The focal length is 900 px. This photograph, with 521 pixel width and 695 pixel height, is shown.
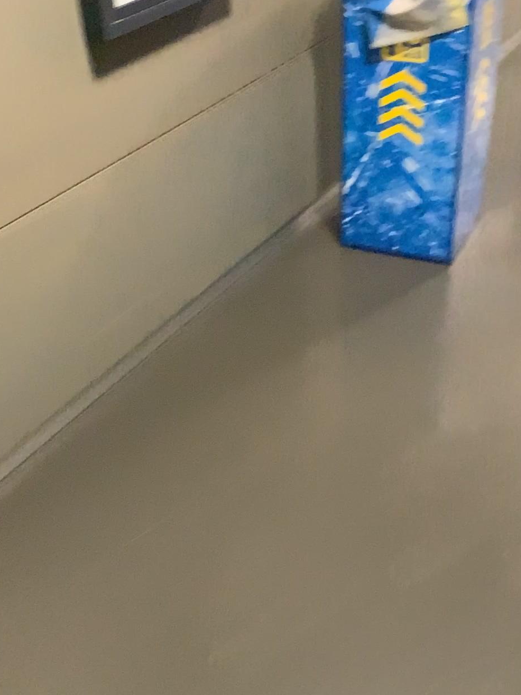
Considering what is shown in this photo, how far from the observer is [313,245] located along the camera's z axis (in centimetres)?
293

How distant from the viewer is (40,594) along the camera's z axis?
179 cm

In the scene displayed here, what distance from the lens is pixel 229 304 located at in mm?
2649

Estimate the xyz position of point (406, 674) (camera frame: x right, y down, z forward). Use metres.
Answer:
(0.26, 0.58, 1.60)

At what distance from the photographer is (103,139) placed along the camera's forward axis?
205 cm

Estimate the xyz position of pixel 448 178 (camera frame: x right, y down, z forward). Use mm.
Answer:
(554, -500, 2633)

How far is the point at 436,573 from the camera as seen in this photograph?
1.78 metres

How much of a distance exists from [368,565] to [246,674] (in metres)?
0.35

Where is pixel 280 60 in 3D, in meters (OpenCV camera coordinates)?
(0.06, -0.86, 2.65)

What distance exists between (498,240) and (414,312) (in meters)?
0.51

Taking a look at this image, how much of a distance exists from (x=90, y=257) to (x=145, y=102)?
0.40 meters

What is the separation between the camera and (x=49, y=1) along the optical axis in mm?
1789

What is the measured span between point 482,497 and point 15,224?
1156 millimetres

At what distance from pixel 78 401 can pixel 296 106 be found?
121cm

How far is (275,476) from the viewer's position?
2029mm

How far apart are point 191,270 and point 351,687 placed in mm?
1316

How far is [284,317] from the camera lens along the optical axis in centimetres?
257

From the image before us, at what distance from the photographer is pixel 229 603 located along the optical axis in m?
1.75
